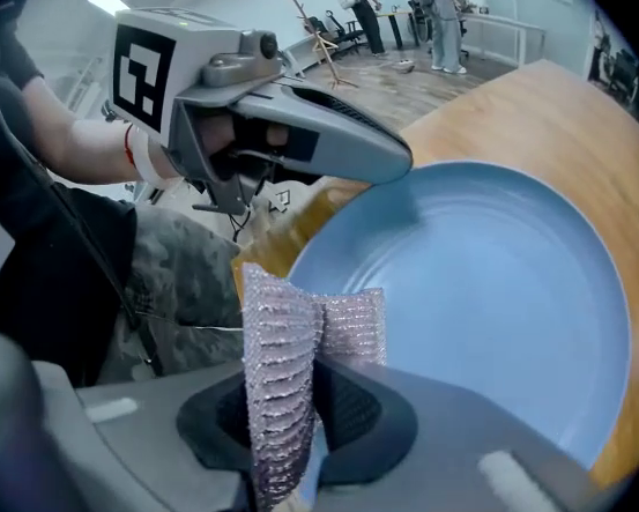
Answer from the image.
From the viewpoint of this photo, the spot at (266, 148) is 94 millimeters away.
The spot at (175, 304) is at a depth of 199 millimeters.
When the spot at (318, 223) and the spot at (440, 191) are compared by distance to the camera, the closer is the spot at (440, 191).
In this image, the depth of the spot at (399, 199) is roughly 118 millimeters.
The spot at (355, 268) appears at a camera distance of 127 millimeters.
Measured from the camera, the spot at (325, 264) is 125 millimeters away.
